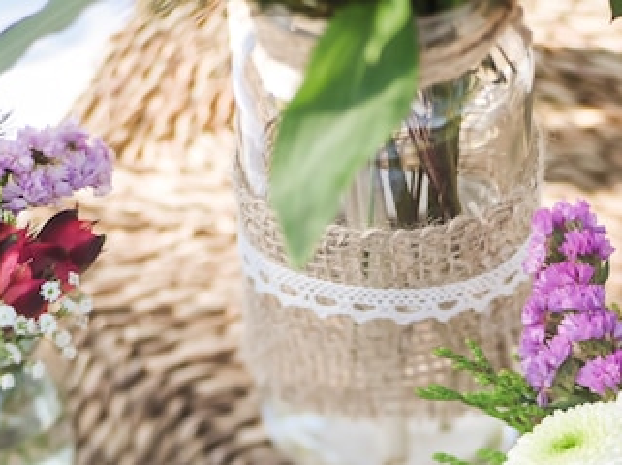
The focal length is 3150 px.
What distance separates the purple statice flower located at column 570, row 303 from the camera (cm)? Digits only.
100.4
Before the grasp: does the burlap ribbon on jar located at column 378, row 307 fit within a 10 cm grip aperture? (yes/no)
Yes.
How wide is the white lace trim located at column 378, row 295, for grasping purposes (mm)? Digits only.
11
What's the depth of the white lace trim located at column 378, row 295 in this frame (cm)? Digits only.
109.7
